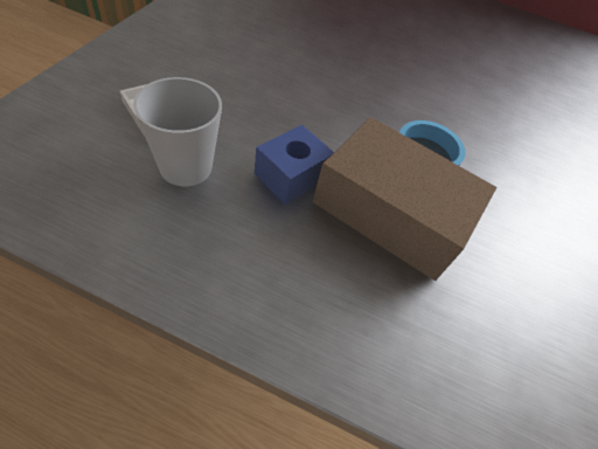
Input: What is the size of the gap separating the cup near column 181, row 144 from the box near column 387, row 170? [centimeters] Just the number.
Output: 11.6
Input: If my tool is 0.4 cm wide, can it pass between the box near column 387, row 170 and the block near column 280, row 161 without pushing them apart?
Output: yes
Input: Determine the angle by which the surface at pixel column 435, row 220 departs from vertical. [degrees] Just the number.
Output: 90
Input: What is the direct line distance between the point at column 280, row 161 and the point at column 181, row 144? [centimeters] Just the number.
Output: 10.8
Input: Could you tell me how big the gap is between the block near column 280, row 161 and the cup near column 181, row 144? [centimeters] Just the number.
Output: 4.4
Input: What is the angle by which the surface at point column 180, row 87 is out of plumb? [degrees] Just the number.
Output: 8
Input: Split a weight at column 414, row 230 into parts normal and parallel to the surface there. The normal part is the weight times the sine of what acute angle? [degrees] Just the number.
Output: 0
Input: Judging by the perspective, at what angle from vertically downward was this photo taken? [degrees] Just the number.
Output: 37
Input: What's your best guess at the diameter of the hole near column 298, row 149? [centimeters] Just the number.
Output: 2.9
